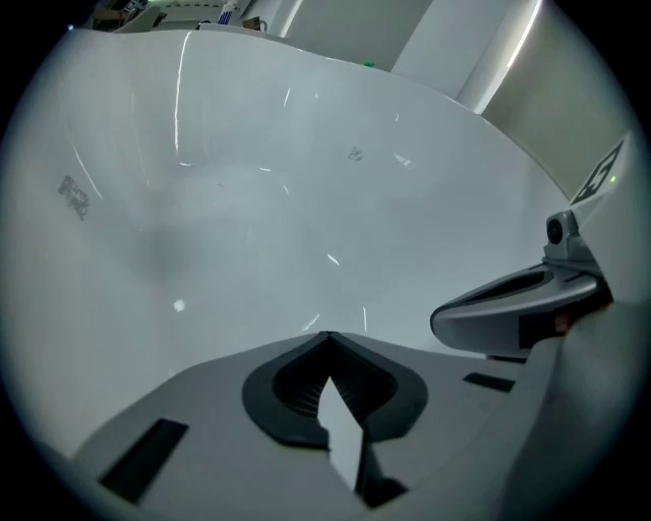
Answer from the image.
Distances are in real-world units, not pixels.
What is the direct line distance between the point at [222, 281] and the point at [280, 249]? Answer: About 14.1 cm.
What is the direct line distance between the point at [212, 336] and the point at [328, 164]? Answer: About 46.2 cm.
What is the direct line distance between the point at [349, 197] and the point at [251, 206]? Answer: About 26.3 cm.
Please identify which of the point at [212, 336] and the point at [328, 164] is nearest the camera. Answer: The point at [212, 336].
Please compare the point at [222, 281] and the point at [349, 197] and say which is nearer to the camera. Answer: The point at [222, 281].
